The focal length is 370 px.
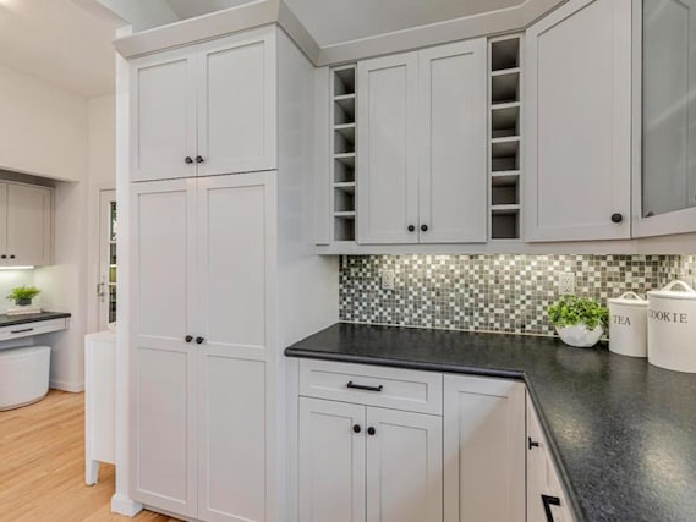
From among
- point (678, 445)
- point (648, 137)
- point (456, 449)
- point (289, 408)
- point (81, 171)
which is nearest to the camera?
point (678, 445)

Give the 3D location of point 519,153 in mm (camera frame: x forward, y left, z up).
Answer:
(1738, -814, 511)

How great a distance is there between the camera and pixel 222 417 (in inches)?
70.1

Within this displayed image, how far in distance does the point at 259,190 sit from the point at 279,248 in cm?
28

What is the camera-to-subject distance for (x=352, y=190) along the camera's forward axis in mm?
2109

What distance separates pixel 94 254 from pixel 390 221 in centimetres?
348

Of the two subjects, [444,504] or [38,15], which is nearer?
[444,504]

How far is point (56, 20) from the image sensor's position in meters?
2.65

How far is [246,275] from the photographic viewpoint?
1.73 meters

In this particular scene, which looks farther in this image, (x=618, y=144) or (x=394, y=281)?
(x=394, y=281)

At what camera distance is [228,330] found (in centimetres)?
177

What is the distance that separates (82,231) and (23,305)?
92 centimetres

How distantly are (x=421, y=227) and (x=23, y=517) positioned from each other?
2.55 m

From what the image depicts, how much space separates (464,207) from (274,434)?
1.37m

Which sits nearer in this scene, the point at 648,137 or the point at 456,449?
the point at 648,137

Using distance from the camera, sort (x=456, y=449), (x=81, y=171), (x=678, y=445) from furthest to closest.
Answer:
(x=81, y=171) > (x=456, y=449) > (x=678, y=445)

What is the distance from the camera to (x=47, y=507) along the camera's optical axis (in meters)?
2.05

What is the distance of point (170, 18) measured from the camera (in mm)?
2344

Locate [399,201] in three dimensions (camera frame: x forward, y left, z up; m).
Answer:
(1.87, -0.26, 0.30)

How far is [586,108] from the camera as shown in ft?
4.75

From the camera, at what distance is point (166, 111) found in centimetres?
190

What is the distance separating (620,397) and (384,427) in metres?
0.87

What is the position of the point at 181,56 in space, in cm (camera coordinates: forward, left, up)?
(186, 82, 101)
